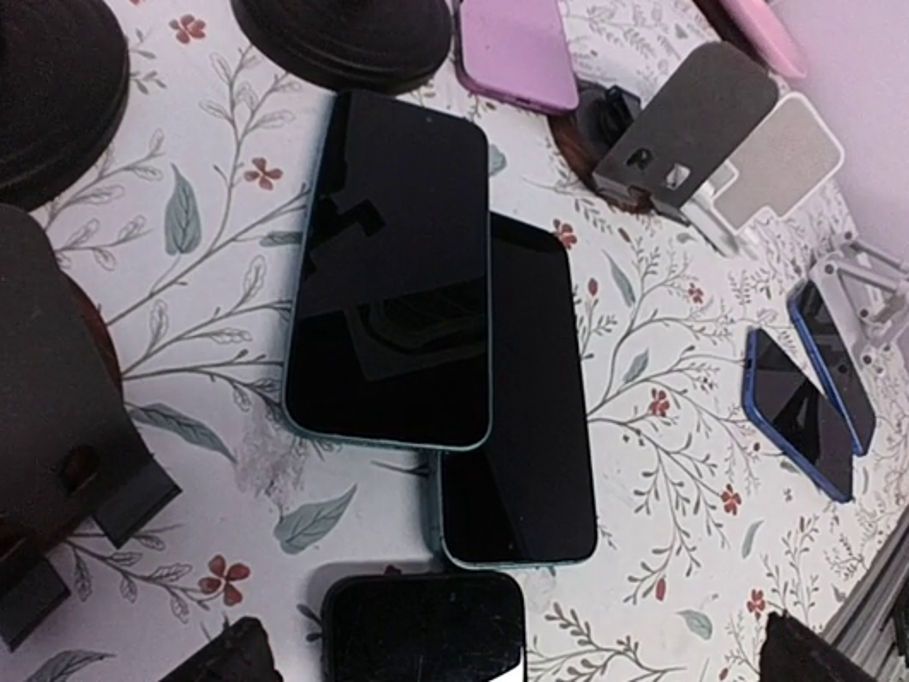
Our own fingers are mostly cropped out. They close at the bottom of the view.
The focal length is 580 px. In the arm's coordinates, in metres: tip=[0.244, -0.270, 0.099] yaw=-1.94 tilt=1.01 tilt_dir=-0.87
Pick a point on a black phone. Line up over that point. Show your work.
Black phone: pixel (423, 662)
Spot straight below the gripper: (345, 624)
Error right in the picture: about 0.027 m
Error up in the picture: about -0.011 m
Picture right, in the arm's axes = (cos(yaw), sin(yaw)) = (cos(-1.94), sin(-1.94)) = (-0.361, -0.933)
Picture up, in the arm's axes = (-sin(yaw), cos(yaw)) = (0.933, -0.361)
Move = error right * picture right + error up * picture up = 0.027 * (-0.361, -0.933) + (-0.011) * (0.933, -0.361) = (-0.020, -0.021) m
Goal = tip + move = (0.244, -0.270) + (-0.020, -0.021) = (0.224, -0.291) m
Distance to move = sqrt((-0.020)^2 + (-0.021)^2) = 0.029 m
Lined up before the move (within 0.02 m)? 0.029 >= 0.02, so no
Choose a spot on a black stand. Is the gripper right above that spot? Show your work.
Black stand: pixel (346, 23)
Spot straight below the gripper: (345, 624)
Error right in the picture: about -0.035 m
Error up in the picture: about 0.231 m
Picture right, in the arm's axes = (cos(yaw), sin(yaw)) = (cos(-1.94), sin(-1.94)) = (-0.361, -0.933)
Picture up, in the arm's axes = (-sin(yaw), cos(yaw)) = (0.933, -0.361)
Move = error right * picture right + error up * picture up = -0.035 * (-0.361, -0.933) + 0.231 * (0.933, -0.361) = (0.228, -0.051) m
Goal = tip + move = (0.244, -0.270) + (0.228, -0.051) = (0.472, -0.321) m
Distance to move = sqrt(0.228^2 + (-0.051)^2) = 0.234 m
Lined up (within 0.02 m)? 0.234 >= 0.02, so no
